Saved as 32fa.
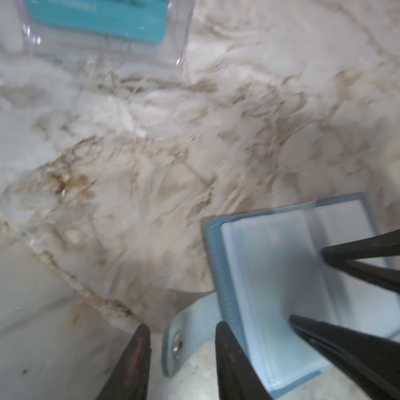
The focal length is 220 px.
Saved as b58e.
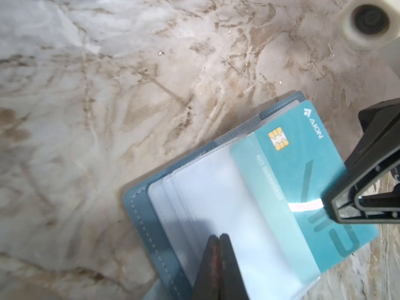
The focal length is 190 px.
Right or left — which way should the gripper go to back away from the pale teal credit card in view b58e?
left
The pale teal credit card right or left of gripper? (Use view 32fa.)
left
